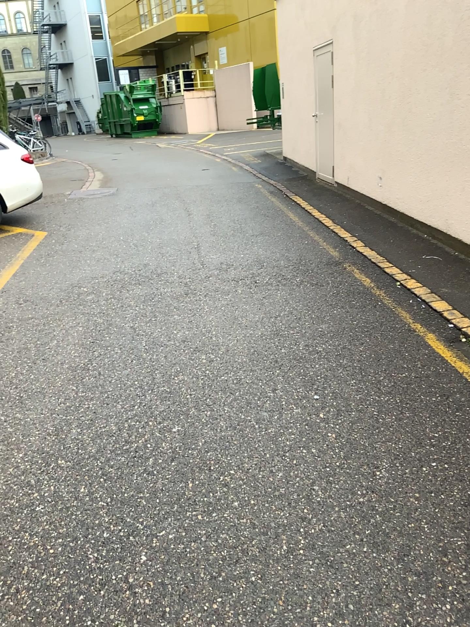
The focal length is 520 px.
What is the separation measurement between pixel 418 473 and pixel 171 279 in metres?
2.94

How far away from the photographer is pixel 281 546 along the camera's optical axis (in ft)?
6.30

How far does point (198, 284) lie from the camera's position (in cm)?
455

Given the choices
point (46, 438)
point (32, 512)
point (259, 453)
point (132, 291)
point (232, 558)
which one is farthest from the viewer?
point (132, 291)

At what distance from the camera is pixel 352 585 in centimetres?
176

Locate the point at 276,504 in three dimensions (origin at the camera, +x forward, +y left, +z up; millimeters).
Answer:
(2119, -174, -805)

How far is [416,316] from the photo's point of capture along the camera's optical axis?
12.4 ft

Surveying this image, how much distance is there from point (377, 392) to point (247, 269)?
222cm

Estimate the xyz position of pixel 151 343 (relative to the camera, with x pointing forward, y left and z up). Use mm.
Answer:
(3559, 562, -248)

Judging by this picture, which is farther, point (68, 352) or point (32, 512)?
point (68, 352)

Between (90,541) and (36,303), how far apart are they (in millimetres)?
2685

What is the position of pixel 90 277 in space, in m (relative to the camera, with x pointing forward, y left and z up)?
(4.78, 1.32, 0.27)

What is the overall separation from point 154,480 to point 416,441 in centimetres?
123

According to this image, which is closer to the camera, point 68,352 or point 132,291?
point 68,352

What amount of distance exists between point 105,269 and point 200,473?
3036 millimetres

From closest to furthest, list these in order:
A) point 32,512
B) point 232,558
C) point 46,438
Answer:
point 232,558 → point 32,512 → point 46,438

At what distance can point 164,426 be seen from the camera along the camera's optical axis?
267 cm

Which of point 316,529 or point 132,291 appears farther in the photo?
point 132,291

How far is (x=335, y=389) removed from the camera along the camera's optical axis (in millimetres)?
2926

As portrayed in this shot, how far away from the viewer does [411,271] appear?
456 centimetres

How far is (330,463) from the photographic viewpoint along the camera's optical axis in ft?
7.69

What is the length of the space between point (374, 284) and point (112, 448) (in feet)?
8.93

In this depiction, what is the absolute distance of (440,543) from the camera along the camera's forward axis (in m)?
1.90
